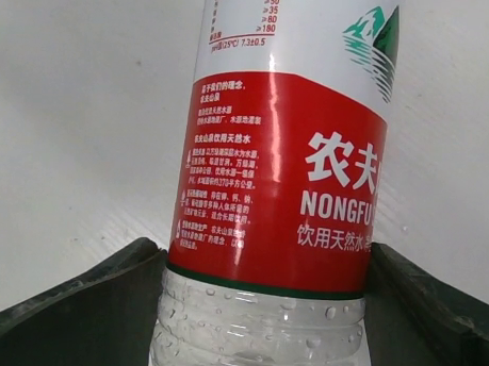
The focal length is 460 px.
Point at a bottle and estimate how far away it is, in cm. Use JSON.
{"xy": [257, 336], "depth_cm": 11.0}
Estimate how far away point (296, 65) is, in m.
0.11
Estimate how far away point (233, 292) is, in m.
0.11
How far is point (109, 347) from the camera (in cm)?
9.8
